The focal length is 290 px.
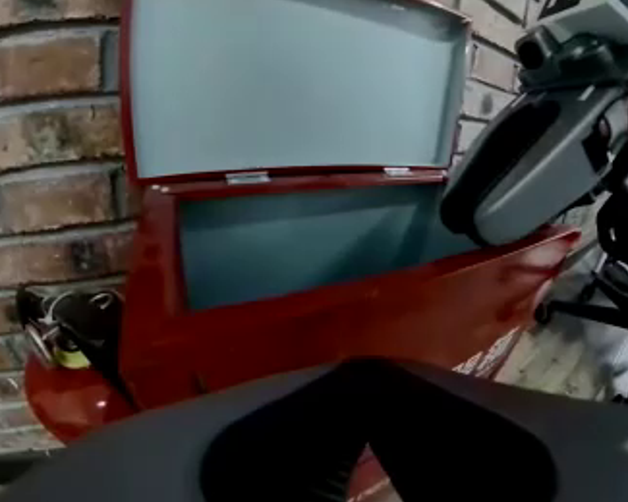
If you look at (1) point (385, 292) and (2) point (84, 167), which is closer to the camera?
(1) point (385, 292)

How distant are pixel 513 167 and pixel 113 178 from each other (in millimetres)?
306

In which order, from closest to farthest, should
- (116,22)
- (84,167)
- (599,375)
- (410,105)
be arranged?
(116,22) → (84,167) → (410,105) → (599,375)

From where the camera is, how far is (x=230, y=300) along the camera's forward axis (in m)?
0.316

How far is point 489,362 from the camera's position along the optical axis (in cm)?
24.5

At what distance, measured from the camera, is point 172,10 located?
182 millimetres

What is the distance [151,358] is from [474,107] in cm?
47.6

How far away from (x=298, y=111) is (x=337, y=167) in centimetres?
6.7

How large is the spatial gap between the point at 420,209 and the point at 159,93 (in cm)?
32.6

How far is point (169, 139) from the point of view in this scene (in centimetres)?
22.7

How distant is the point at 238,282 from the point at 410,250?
240mm

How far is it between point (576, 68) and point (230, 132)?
25.7cm

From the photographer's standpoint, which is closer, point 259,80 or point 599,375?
point 259,80

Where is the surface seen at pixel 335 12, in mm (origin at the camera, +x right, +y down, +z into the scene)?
(14, -230, 228)

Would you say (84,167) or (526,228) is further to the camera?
(84,167)

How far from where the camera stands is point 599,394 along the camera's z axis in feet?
1.838

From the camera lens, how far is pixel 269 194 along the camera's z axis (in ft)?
0.896

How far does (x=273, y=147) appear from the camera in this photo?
0.259 m

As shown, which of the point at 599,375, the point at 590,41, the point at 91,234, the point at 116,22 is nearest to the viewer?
the point at 590,41

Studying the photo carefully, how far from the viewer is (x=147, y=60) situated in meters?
0.197

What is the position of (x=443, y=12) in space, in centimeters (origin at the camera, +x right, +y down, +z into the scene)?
(14.6, -28.2, 25.5)

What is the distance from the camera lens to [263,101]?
244 mm

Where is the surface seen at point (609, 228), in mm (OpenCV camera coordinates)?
(852, -43, 593)
